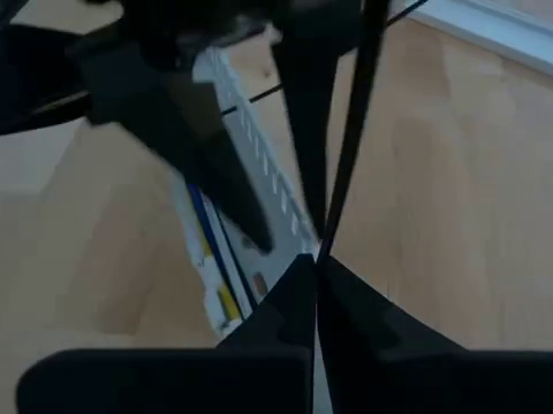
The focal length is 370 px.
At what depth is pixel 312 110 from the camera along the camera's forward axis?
12.6 cm

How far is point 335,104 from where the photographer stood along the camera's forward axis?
275 millimetres

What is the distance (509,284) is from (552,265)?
0.029 metres

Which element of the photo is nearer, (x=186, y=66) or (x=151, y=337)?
(x=186, y=66)

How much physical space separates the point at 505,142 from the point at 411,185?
81 millimetres

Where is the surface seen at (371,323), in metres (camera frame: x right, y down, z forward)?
(0.017, 0.021, 0.066)

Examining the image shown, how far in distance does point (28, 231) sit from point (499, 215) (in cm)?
27.8

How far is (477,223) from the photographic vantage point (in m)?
0.216

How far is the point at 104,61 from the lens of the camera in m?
0.112

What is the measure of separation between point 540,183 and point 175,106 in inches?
9.03

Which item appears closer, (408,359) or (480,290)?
(408,359)

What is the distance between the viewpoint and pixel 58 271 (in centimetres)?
20.4

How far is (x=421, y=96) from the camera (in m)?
0.284

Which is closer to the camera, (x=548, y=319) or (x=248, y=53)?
(x=548, y=319)

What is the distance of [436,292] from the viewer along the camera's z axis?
0.631 feet

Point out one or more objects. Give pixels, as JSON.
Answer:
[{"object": "thin black ziptie", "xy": [350, 137]}]

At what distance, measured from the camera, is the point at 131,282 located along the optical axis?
0.656ft

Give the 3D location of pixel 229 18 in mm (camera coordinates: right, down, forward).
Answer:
(-14, -56, 111)
